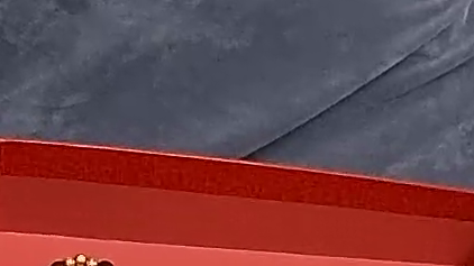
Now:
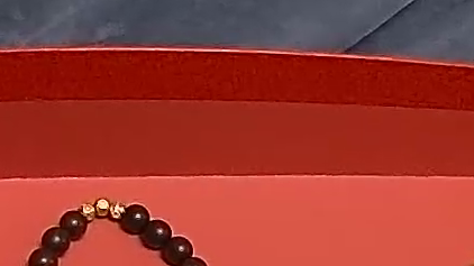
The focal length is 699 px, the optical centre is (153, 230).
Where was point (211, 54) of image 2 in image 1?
[172, 157]
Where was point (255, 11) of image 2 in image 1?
[206, 94]
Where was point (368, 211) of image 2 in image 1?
out of view
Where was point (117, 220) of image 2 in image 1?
out of view
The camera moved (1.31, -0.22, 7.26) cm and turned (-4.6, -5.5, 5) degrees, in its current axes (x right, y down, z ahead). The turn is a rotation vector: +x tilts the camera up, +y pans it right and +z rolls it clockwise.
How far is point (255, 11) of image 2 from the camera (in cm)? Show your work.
In image 1: (206, 94)
Lens distortion: too large to triangulate
Depth ≈ 62.5 cm
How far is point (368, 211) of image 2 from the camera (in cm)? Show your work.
In image 1: out of view, so can't triangulate
Depth ≈ 21.9 cm
